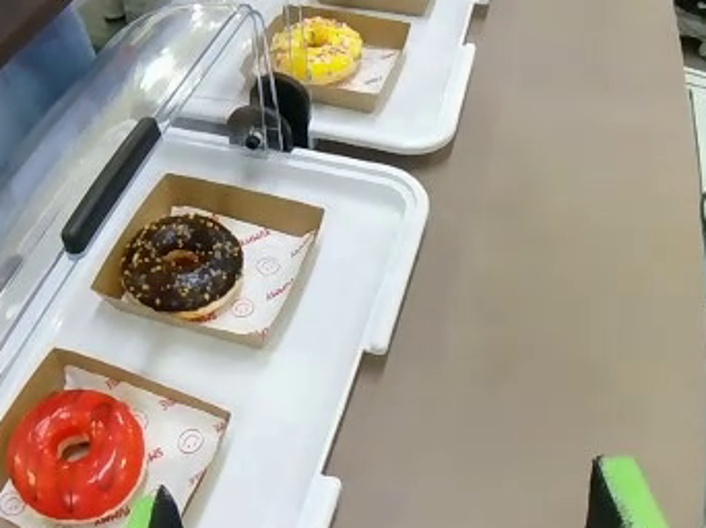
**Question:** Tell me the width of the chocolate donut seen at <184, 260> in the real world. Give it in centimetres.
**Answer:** about 9.0 centimetres

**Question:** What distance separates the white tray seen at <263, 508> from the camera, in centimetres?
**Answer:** about 45.3 centimetres

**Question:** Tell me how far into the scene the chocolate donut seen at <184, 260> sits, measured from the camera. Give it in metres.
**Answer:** about 0.547 metres

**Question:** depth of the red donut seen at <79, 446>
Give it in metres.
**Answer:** about 0.455 metres

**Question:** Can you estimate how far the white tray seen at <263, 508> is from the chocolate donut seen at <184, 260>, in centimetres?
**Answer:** about 19.3 centimetres

